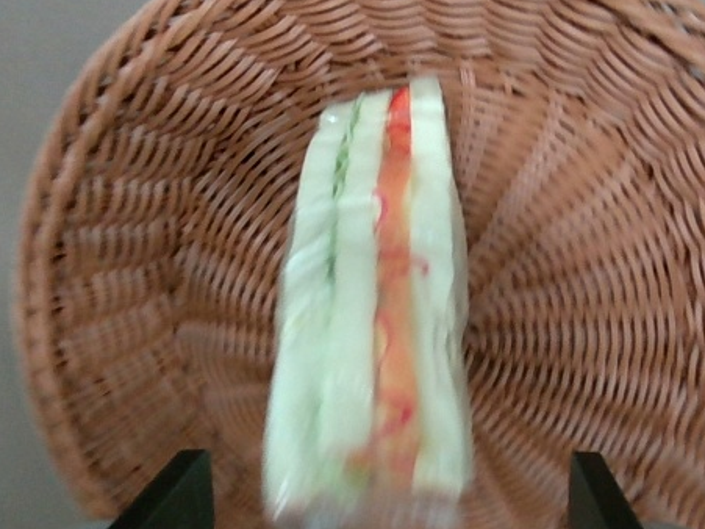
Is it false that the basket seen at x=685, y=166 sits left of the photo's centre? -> yes
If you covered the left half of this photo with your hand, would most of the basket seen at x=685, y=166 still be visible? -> yes
